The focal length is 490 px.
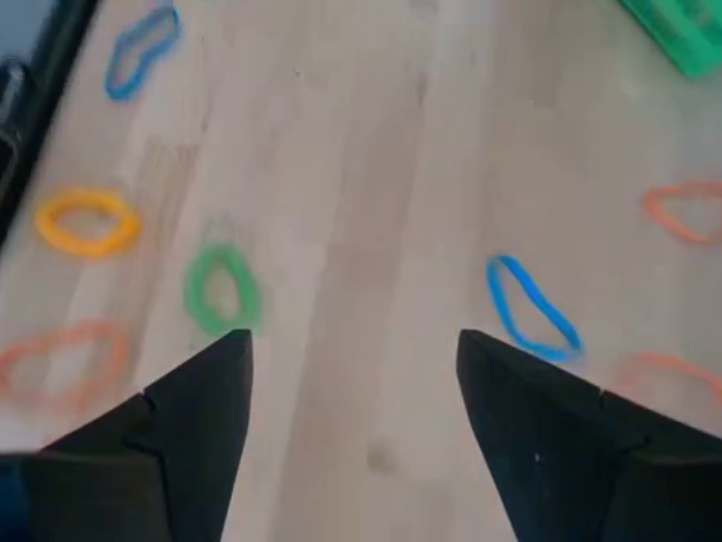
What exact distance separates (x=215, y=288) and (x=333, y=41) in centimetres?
19.5

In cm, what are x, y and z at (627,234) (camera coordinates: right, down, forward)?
(17.9, -2.5, 34.7)

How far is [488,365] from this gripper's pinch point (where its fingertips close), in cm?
2.8

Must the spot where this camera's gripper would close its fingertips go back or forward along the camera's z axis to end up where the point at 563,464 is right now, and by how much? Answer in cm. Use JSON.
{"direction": "back", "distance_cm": 3.6}

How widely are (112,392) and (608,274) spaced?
0.317 meters

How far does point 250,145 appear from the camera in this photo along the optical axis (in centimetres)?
31.4

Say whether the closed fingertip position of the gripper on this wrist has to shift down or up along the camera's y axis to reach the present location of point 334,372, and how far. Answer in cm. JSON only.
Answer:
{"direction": "down", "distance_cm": 4.1}

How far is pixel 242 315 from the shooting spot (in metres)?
0.285

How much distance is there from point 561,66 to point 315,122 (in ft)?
0.631

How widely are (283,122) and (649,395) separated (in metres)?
0.289

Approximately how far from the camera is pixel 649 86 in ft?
1.260

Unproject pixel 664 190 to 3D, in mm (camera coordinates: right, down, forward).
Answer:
(212, -57, 362)

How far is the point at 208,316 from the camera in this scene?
0.923ft

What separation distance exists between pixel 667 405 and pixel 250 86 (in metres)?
0.336

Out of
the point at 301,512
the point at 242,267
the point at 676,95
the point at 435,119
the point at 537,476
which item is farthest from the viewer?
the point at 676,95

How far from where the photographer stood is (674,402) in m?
0.322

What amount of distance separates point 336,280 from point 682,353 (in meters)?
0.227

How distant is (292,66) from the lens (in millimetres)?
334

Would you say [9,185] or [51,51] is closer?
[9,185]

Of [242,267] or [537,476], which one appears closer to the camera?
[537,476]

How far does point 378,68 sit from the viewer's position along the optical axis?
1.137 feet

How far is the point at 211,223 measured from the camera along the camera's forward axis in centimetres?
29.6

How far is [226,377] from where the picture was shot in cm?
8.0

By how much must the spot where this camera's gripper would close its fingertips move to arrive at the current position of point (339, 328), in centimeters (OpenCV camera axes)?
(-1.4, 1.7, 18.4)

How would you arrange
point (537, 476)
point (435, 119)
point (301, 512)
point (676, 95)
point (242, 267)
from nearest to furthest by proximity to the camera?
point (537, 476), point (301, 512), point (242, 267), point (435, 119), point (676, 95)

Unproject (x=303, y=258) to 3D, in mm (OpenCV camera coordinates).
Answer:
(-36, -8, 301)

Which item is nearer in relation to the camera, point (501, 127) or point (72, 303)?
point (72, 303)
